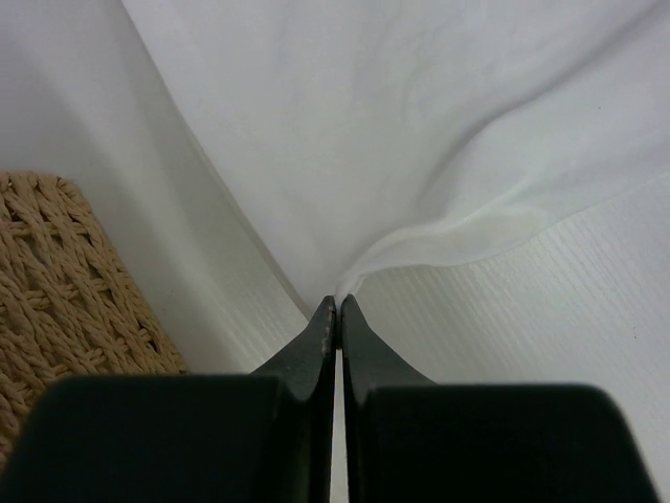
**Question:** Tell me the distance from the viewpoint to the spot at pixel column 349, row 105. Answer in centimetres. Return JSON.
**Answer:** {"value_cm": 20.4}

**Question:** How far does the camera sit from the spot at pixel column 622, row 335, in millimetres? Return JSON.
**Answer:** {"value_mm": 205}

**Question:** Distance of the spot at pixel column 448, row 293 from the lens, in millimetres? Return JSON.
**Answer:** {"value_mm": 211}

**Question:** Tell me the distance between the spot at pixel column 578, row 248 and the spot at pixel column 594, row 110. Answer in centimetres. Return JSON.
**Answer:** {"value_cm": 6.6}

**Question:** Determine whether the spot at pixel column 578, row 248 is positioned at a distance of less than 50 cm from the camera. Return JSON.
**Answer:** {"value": true}

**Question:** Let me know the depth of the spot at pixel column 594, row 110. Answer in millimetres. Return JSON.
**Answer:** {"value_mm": 193}

